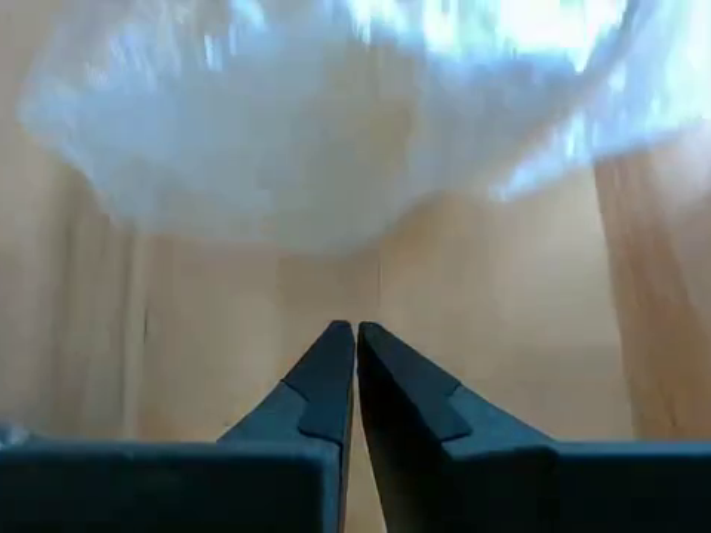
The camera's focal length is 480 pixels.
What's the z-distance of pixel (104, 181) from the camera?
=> 17.6 centimetres, roughly.
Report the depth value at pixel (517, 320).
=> Roughly 17.4 centimetres from the viewpoint.
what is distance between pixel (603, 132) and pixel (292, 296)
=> Just about 13.5 centimetres.
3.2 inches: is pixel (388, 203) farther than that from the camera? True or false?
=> True
